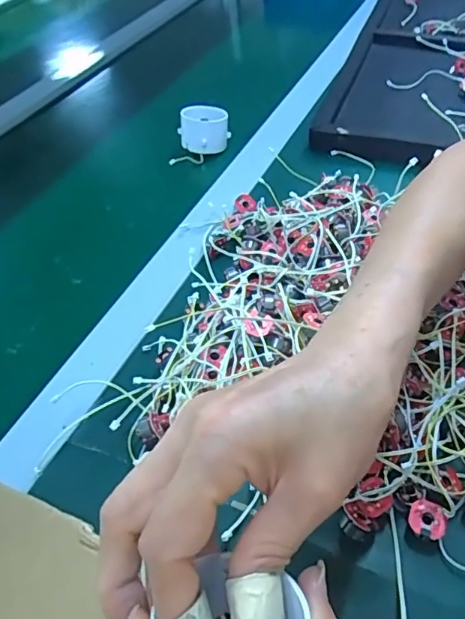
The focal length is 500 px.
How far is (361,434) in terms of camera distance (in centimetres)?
17.2

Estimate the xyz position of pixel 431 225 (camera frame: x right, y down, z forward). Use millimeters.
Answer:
(107, -45, 259)

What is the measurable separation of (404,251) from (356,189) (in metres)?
0.22

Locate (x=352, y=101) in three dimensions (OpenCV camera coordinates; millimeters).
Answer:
(143, -244, 575)

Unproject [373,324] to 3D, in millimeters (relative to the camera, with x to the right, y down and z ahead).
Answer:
(61, 6, 207)

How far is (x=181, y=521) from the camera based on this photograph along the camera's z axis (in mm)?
153

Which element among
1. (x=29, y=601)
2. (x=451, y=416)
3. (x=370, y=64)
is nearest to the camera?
(x=29, y=601)

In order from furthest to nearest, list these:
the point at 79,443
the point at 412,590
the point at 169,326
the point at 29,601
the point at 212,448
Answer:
the point at 169,326
the point at 79,443
the point at 412,590
the point at 29,601
the point at 212,448

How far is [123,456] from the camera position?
0.32 metres

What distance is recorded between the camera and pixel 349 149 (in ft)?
1.70

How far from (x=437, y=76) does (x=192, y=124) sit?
0.30 m

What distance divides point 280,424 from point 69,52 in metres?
1.08

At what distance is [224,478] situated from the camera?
6.14 inches

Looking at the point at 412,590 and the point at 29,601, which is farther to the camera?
the point at 412,590

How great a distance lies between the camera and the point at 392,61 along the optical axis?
63.1 centimetres

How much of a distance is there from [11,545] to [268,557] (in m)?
0.13

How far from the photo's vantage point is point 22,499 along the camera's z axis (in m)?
0.23

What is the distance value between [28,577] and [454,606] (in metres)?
0.20

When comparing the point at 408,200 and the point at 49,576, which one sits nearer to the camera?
the point at 49,576

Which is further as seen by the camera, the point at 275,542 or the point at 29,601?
the point at 29,601

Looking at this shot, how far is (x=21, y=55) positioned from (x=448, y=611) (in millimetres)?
966

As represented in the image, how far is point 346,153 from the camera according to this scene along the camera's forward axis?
524 millimetres

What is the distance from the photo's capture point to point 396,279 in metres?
0.23
